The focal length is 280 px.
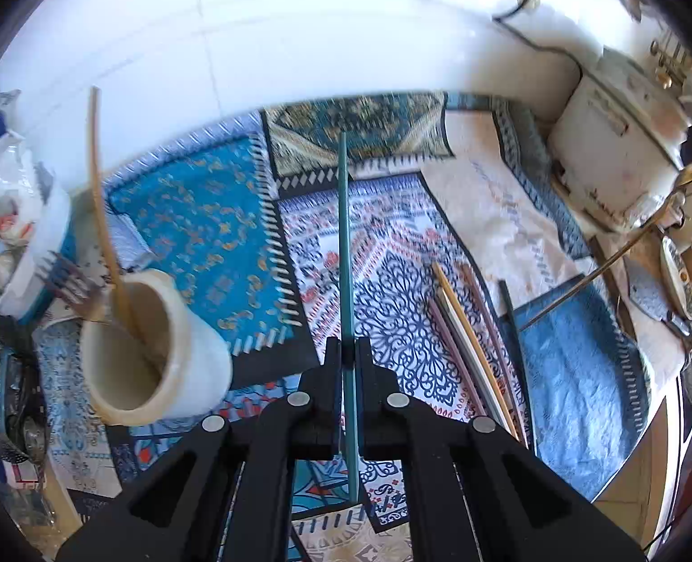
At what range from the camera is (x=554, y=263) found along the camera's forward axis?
26.5cm

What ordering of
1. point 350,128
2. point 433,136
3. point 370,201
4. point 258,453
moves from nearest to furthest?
point 258,453 → point 370,201 → point 350,128 → point 433,136

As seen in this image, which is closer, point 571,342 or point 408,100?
point 571,342

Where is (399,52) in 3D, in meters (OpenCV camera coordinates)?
(0.060, -0.263, 0.232)

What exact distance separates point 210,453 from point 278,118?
1.027ft

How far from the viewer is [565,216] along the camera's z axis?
310mm

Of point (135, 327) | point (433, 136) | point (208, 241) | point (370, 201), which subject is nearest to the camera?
point (135, 327)

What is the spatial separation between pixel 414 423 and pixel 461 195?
0.29 meters

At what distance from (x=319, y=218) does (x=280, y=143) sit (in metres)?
0.12

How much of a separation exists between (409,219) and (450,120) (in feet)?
0.62

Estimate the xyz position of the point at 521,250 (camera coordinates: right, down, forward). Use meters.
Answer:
(0.202, -0.034, 0.270)

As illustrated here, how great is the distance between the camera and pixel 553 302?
0.25 m

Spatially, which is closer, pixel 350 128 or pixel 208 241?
pixel 208 241

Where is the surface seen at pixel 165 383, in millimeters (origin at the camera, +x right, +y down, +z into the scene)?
(-90, 51, 109)

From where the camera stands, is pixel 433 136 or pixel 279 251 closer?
pixel 279 251

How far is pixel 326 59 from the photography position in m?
0.23

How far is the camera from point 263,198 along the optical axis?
0.27 metres

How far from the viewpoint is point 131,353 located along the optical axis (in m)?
0.14

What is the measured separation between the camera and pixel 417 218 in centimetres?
27.7

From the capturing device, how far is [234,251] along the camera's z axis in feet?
0.81

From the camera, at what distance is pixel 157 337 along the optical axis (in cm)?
14.8

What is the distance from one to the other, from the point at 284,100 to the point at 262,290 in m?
0.21

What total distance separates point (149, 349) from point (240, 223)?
15.4cm
